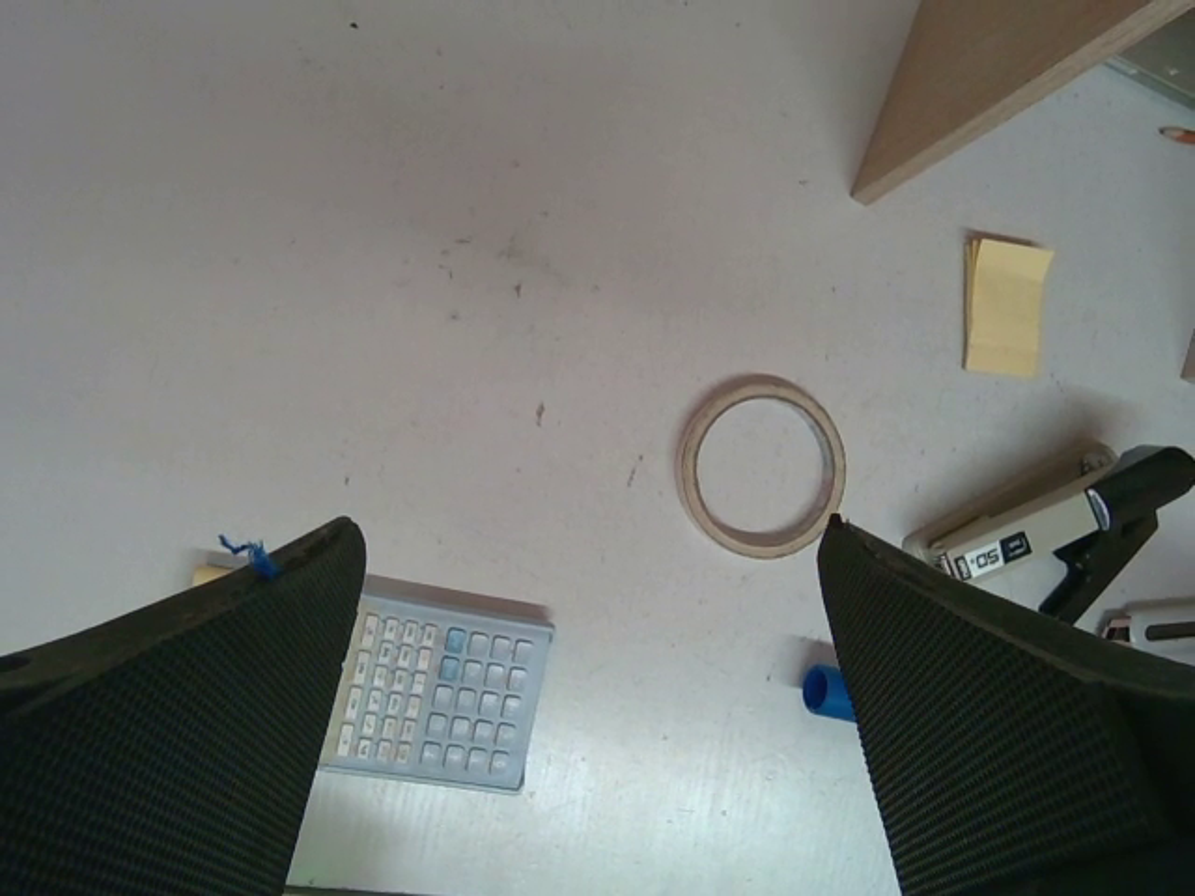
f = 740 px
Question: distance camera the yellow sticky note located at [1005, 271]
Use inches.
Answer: It's about 16.7 in away.

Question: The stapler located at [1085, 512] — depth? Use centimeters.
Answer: Approximately 38.1 cm.

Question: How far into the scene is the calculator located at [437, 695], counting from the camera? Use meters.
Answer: Looks like 0.337 m.

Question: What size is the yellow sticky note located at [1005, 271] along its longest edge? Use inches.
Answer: I'd put the yellow sticky note located at [1005, 271] at 2.9 in.

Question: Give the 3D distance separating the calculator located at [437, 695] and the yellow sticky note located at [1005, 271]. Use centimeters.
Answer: My estimate is 39.0 cm.

